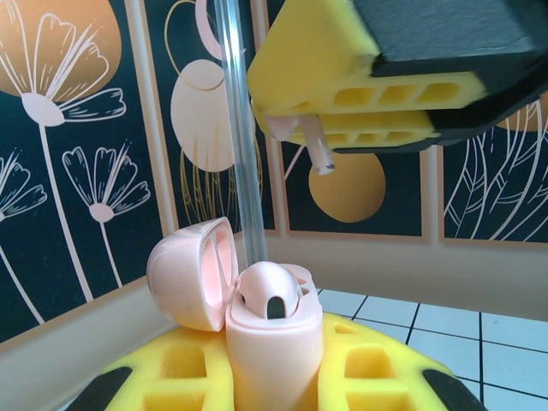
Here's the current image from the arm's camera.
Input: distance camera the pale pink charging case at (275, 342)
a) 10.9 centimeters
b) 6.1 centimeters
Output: b)
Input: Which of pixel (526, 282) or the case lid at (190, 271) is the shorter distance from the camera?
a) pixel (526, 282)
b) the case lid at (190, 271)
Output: b)
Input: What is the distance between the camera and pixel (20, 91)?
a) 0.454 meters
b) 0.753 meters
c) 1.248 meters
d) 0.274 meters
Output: a)
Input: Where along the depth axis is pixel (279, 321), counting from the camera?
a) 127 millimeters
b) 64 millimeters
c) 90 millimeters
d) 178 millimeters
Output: b)
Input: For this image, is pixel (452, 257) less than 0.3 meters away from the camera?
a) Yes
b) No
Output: b)
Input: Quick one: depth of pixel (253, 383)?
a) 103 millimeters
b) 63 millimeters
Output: b)
